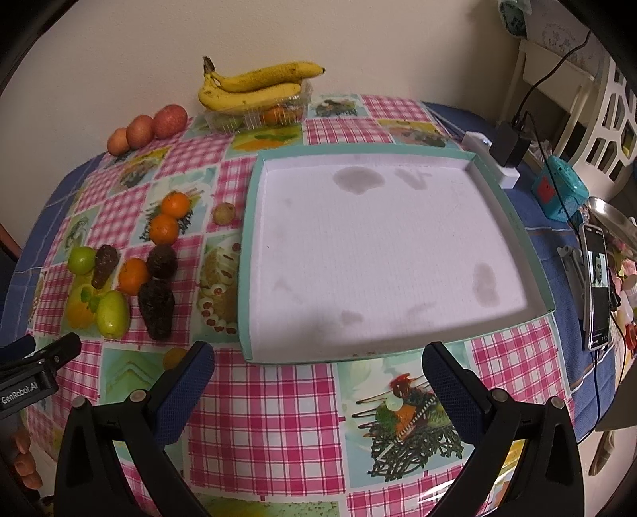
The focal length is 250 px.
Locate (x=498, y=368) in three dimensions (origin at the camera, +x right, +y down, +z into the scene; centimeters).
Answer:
(16.5, 8.6, 16.4)

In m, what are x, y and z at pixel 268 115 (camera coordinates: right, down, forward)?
(-0.080, -0.258, 0.335)

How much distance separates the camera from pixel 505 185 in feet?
0.907

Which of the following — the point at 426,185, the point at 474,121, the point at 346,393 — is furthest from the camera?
the point at 474,121

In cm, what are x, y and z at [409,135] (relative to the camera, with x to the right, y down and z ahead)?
(14.8, -22.0, 32.4)

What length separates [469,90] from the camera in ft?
1.252

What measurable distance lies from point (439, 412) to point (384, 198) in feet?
0.723

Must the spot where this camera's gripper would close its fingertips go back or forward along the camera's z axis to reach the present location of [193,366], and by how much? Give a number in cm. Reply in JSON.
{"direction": "back", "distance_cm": 4.8}

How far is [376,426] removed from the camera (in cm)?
15.3

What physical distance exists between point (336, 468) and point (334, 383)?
0.070 m

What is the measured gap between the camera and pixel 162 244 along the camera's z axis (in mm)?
216

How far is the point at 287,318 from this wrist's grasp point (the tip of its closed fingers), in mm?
73

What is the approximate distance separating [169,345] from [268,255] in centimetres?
12.8

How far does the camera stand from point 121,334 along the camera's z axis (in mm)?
178

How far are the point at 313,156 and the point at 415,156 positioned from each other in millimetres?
132

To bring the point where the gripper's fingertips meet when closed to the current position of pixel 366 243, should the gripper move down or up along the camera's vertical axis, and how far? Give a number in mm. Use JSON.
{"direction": "up", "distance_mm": 64}

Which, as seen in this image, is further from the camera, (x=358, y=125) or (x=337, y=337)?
(x=358, y=125)

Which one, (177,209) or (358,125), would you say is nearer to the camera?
(177,209)

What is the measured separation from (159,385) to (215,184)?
28.2cm

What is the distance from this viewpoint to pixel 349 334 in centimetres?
19.0

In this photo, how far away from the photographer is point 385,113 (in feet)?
1.257

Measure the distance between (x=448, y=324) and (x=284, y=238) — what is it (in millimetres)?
173

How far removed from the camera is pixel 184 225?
25.8 centimetres

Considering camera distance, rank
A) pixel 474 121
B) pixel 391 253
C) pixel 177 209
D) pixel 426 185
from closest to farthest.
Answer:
1. pixel 391 253
2. pixel 177 209
3. pixel 426 185
4. pixel 474 121

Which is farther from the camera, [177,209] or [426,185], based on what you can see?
[426,185]

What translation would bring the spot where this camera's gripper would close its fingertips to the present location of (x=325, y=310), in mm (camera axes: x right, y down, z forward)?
(6, -5, 70)

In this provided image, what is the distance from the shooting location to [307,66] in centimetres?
29.9
